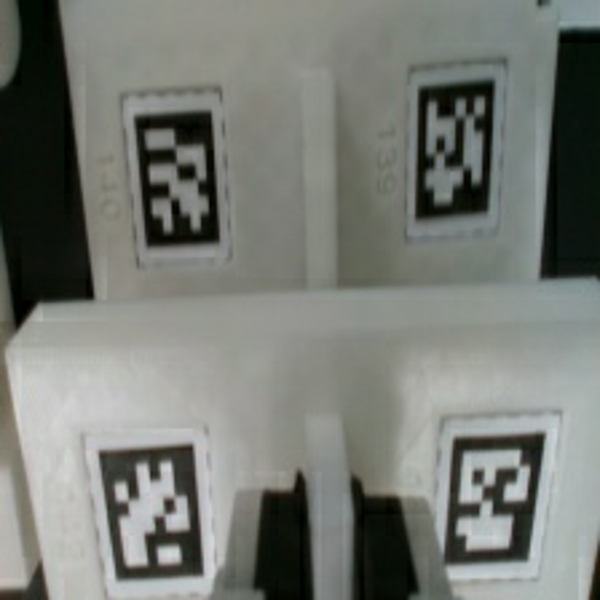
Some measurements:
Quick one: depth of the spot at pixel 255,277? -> About 11.8cm
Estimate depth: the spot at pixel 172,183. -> About 11.3cm
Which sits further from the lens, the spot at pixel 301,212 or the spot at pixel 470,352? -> The spot at pixel 301,212
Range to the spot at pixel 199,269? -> About 11.8cm
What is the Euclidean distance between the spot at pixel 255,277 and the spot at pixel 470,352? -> About 6.1cm
